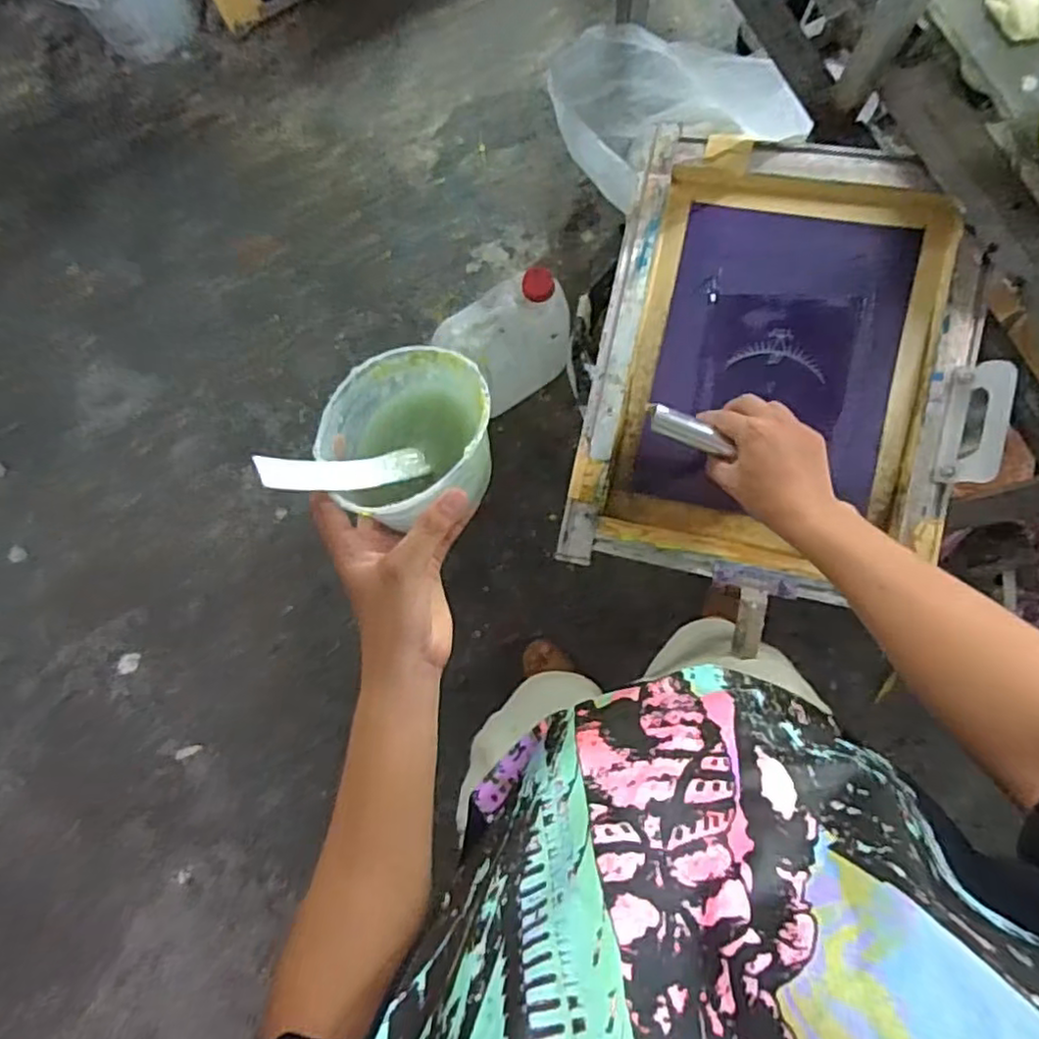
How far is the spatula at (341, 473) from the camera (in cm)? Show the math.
Edge pixels: (258, 475), (430, 467)
Actual size ≈ 11.1 cm
Size in pixels = √((430 - 258)² + (475 - 467)²) = 172 px
Focal length ≈ 660 px
Distance = focal length × actual size / size in pixels = 660 × 11.1 / 172 = 42.6 cm
